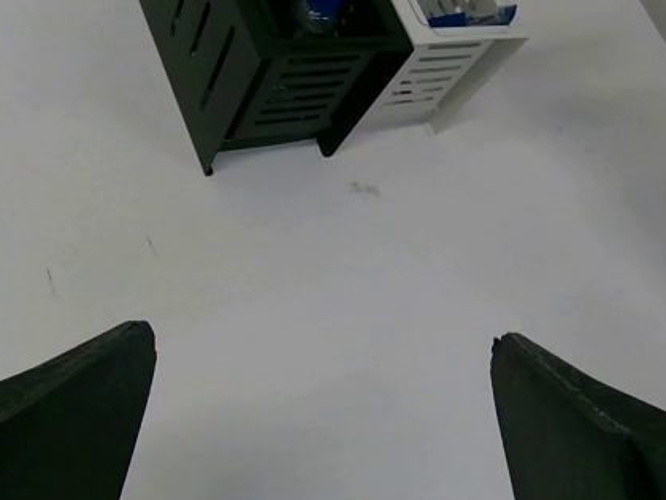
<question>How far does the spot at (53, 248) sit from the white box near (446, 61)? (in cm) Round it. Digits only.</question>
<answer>29</answer>
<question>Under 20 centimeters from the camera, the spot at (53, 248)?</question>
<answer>no</answer>
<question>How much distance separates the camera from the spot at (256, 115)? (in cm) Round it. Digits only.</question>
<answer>41</answer>
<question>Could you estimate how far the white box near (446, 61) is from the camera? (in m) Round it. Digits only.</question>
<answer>0.45</answer>
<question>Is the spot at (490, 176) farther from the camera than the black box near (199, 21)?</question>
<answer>yes</answer>
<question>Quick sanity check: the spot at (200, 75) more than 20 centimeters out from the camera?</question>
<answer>yes</answer>
